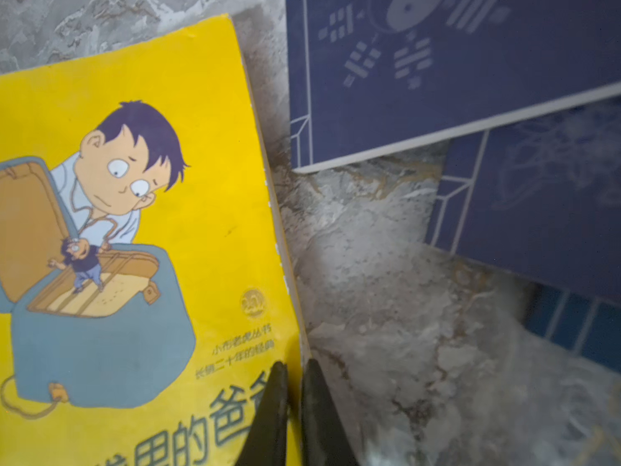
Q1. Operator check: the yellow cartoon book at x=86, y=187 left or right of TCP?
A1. Left.

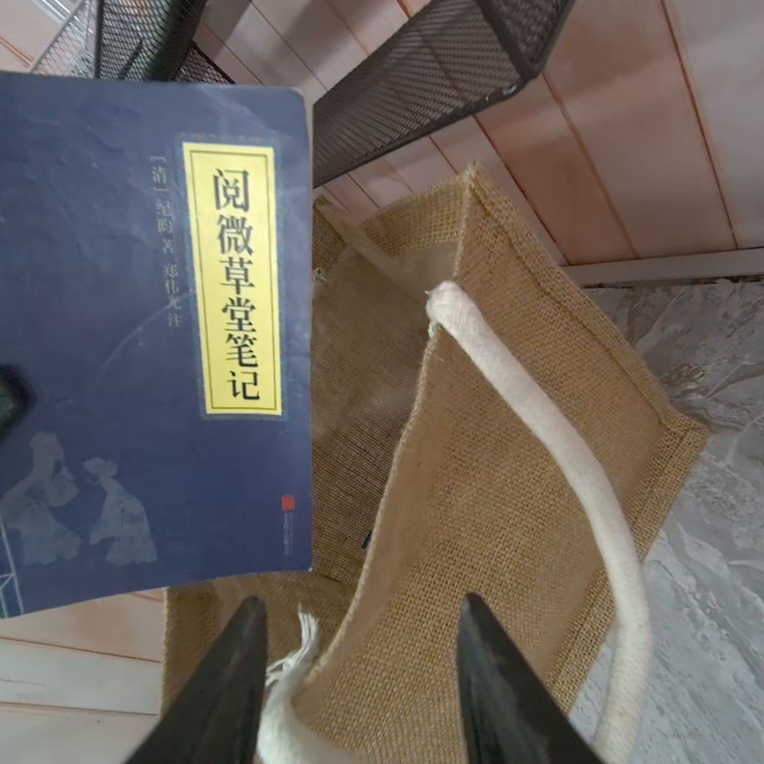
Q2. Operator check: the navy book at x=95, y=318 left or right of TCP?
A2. Left.

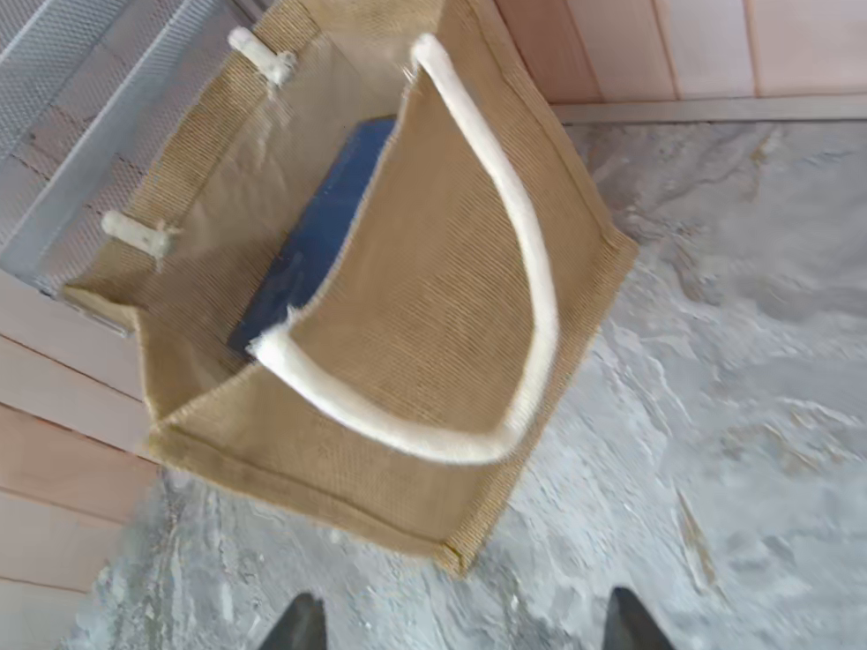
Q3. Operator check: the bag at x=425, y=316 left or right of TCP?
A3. Left.

